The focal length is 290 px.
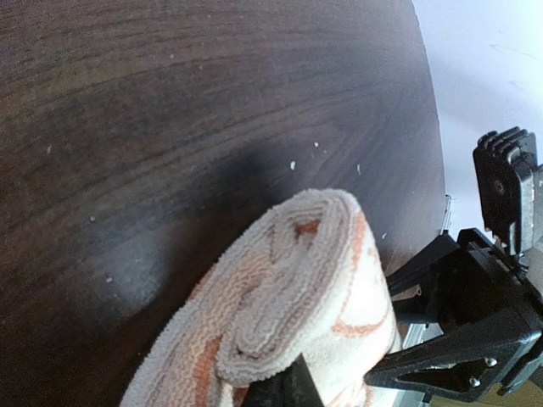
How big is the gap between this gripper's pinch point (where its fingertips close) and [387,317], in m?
0.046

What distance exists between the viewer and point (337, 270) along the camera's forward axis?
0.074m

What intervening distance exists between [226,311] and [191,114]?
0.191 ft

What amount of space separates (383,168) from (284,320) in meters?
0.166

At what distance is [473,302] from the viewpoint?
0.141 m

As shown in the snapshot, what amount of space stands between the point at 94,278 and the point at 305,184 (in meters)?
0.093

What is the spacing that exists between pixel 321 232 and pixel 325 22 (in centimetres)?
12.8

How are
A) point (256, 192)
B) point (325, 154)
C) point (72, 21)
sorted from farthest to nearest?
point (325, 154) > point (256, 192) > point (72, 21)

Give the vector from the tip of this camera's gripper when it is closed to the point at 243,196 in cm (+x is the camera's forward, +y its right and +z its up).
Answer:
(0.5, -1.3, 5.8)

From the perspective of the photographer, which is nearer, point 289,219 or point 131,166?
point 131,166

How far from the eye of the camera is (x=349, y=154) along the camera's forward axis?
158mm

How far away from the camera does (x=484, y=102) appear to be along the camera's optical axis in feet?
1.350

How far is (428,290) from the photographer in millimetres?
164

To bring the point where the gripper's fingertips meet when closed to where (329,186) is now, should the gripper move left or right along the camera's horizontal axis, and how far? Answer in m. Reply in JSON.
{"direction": "right", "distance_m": 0.025}

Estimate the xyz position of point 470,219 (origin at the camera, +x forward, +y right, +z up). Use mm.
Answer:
(563, 447, -16)

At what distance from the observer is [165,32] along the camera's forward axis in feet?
0.226

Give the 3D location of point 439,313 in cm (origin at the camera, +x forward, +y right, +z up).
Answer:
(16.9, 11.2, -7.0)

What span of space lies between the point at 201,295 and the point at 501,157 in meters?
0.127

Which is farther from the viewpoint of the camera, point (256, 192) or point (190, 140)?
point (256, 192)

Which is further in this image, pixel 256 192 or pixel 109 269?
pixel 256 192

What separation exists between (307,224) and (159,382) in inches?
2.48

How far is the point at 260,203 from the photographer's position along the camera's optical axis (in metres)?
0.104

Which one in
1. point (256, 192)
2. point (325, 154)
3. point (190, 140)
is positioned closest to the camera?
point (190, 140)

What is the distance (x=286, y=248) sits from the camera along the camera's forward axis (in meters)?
0.085

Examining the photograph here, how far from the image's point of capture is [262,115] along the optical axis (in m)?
0.103

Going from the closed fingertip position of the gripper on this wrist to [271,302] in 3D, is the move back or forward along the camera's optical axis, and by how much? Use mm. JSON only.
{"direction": "back", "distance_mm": 20}

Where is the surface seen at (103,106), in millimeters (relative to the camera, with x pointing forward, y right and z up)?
(59, -44, 26)
